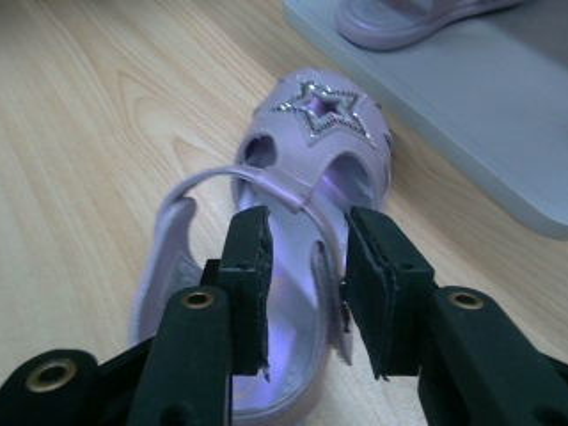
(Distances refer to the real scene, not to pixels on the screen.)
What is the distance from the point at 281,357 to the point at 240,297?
0.234 feet

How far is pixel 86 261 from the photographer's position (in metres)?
0.17

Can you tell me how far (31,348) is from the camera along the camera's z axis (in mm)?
155

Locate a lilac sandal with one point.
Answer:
[290, 205]

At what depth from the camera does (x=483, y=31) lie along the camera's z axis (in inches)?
10.01

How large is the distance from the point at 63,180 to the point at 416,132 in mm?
193

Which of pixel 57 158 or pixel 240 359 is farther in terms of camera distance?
pixel 57 158

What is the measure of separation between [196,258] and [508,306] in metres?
0.14

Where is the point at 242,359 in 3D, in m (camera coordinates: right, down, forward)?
(-0.008, 0.029, 0.075)

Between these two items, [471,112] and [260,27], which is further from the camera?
[260,27]

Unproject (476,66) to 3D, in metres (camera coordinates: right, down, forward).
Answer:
(0.117, -0.089, 0.235)

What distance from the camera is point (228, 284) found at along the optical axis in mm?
74

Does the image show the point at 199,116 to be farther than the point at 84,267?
Yes

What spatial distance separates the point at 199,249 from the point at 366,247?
10.8cm

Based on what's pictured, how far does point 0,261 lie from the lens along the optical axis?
0.574 feet

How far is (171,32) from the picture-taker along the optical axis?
26.5 centimetres

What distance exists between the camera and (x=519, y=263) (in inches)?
6.95

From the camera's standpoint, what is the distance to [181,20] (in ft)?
0.90
